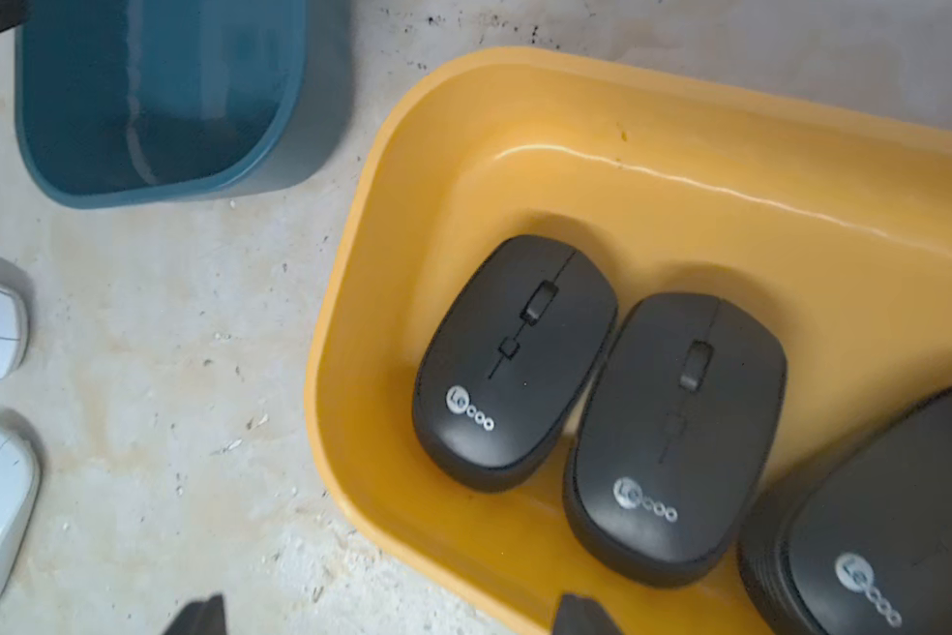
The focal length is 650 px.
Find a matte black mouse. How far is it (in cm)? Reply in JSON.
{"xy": [519, 338], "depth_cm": 23.9}
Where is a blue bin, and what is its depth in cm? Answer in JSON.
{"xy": [184, 83], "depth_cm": 34.4}
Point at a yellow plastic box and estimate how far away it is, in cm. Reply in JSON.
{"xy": [932, 257], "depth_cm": 21.1}
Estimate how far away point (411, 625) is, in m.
0.279
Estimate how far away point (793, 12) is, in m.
0.233
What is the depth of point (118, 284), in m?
0.359
